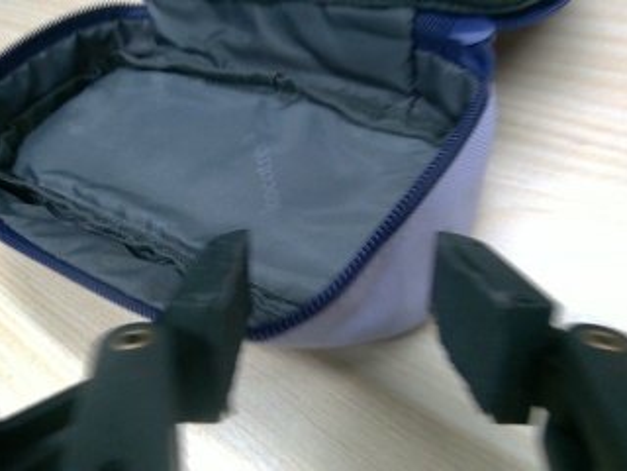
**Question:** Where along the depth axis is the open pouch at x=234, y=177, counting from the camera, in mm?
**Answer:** Around 176 mm.

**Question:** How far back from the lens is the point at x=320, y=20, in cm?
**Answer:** Around 17.5 cm.

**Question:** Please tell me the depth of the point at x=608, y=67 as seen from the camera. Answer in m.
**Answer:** Around 0.169 m.

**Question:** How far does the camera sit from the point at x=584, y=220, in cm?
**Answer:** Around 14.2 cm.

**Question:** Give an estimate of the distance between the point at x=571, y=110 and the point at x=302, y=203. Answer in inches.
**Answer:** Around 4.3 in.

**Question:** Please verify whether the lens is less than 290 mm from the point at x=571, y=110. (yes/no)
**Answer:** Yes.

